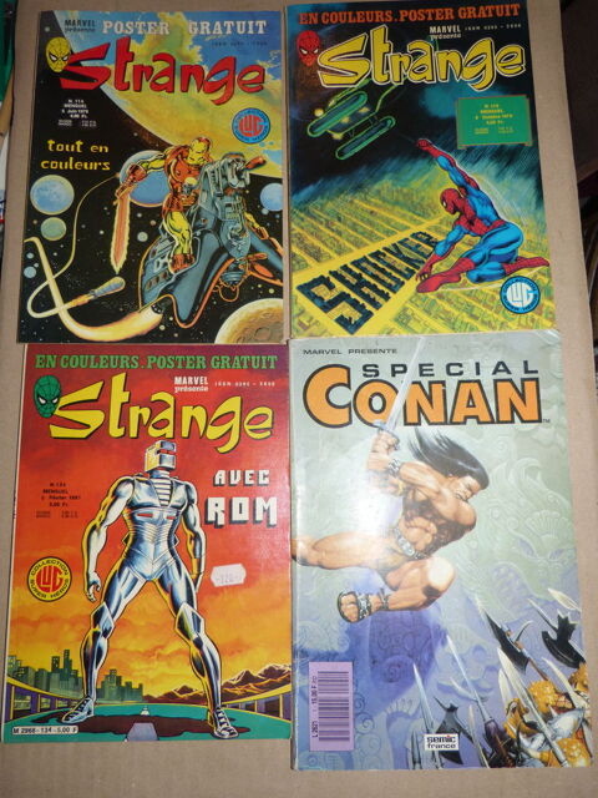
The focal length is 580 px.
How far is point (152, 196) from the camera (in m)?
0.409
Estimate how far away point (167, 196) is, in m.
0.409
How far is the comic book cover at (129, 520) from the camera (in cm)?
37.8
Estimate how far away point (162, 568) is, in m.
0.375
